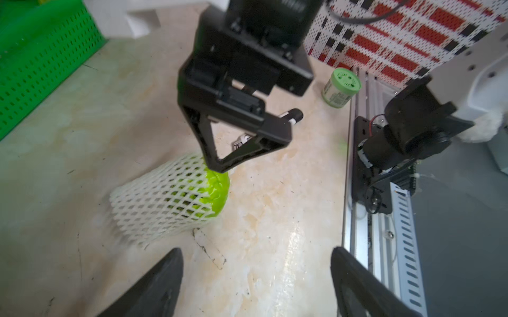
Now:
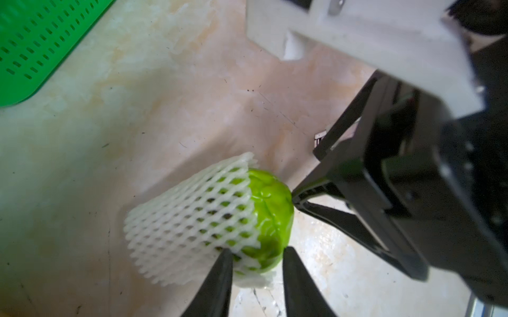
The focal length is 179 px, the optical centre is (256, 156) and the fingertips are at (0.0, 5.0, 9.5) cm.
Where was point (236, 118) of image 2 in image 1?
[178, 140]
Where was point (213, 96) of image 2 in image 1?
[160, 128]
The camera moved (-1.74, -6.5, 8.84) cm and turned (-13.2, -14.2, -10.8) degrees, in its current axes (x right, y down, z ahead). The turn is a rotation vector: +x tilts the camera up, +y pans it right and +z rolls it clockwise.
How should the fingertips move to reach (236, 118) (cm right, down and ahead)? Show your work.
Match in image 1: (178, 140)
Lens distortion: small
Corrected for the turn = (178, 140) rotated by (13.2, 14.2, 10.8) degrees = (232, 89)
Disparity in y = 89 - 118 = -29 px
Pixels from centre = 89 - 156 = -67 px
Depth = (focal length · move down - pixels from centre · move ahead) / disparity = (179 · (-6.5) - (-67) · 8.84) / (-29) = (-1163.5 - (-592.28)) / (-29) = -571.22 / (-29) = 19.7 cm
Right of the camera ≈ -2.3 cm
Down from the camera ≈ -3.9 cm
Offset = (right, down, depth) - fingertips = (-2.3, -3.9, 19.7) - (0.0, 5.0, 9.5) = (-2.3, -8.9, 10.2) cm
Would closing now pinch that exact spot? no
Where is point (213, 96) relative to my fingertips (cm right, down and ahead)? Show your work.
Match in image 1: (160, 128)
Lens distortion: small, but non-square pixels can throw off triangulation
Estimated depth ≈ 19.3 cm
Right of the camera ≈ -4.6 cm
Down from the camera ≈ -6.1 cm
Offset = (right, down, depth) - fingertips = (-4.6, -6.1, 19.3) - (0.0, 5.0, 9.5) = (-4.6, -11.1, 9.8) cm
Would closing now pinch that exact spot? no
